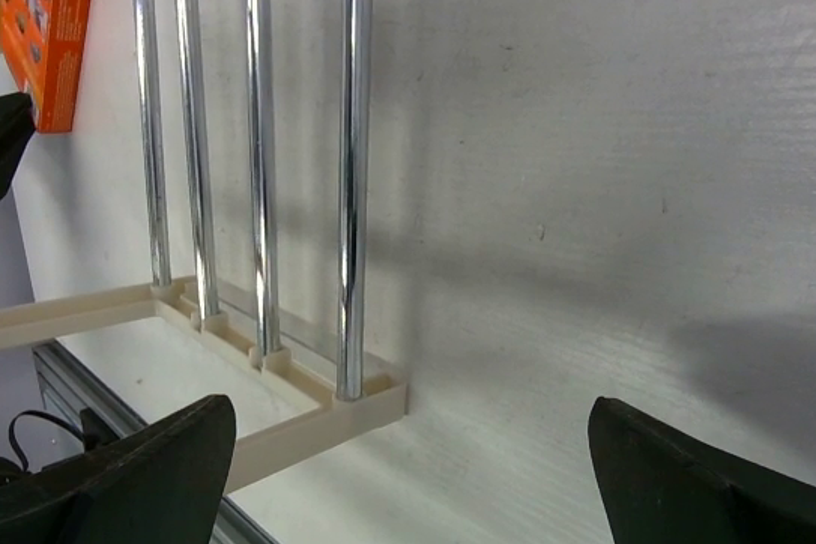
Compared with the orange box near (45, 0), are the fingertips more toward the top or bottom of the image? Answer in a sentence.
The fingertips are nearer the bottom of the image than the orange box near (45, 0).

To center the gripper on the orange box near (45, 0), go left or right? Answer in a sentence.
In this image, the orange box near (45, 0) sits on the gripper's left.

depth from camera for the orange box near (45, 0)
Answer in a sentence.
Relative to the camera, the orange box near (45, 0) sits at a depth of 14.9in.

